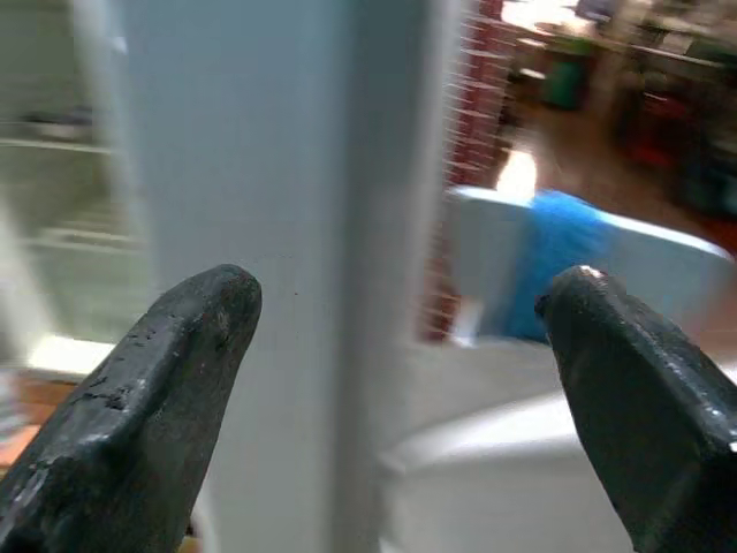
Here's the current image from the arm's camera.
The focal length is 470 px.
If I'm looking through this camera, how far away is point column 29, row 394, in centimeters? Return JSON.
=> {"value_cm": 94.6}
If I'm looking through this camera, how far away is point column 684, row 241, in centimeters? Return JSON.
=> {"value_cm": 61.6}
If I'm looking through this camera, how far away is point column 84, row 219, in centimeters? Return JSON.
=> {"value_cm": 89.8}
If I'm looking through this camera, how far away is point column 466, row 336, in centimeters? Return JSON.
=> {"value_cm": 83.7}
